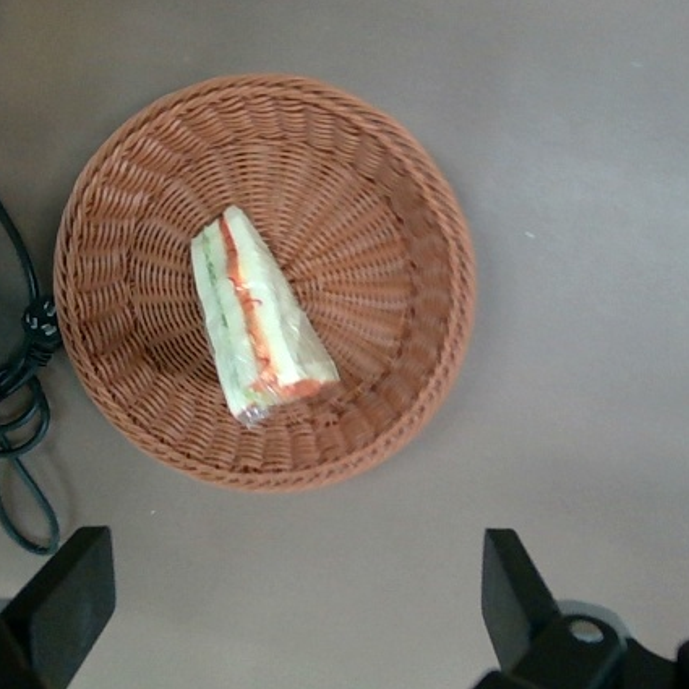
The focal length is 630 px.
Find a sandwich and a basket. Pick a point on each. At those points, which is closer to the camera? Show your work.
Sandwich: pixel (255, 318), depth ≈ 39.7 cm
Basket: pixel (151, 248), depth ≈ 47.2 cm
Depths: 39.7 < 47.2
Closer: sandwich
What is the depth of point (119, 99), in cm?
46.1
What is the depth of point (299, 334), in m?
0.423
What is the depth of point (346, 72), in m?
0.456
